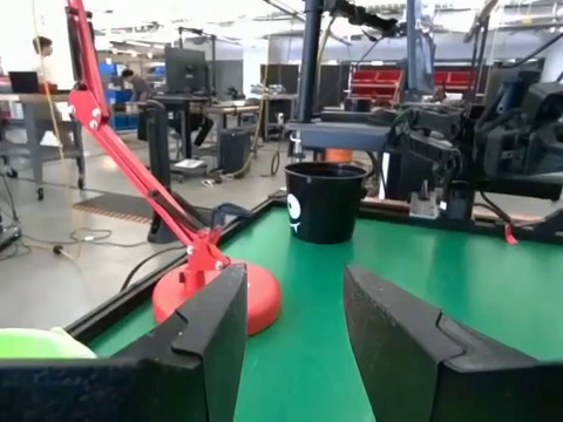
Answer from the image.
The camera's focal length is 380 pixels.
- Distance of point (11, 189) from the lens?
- 3.91 m
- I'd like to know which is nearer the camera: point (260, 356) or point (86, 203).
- point (260, 356)
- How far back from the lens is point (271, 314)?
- 0.41 m
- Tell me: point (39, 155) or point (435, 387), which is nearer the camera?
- point (435, 387)
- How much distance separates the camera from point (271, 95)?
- 5.42 m
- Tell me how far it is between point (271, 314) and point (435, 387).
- 0.36 m
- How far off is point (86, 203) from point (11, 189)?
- 1.01 m
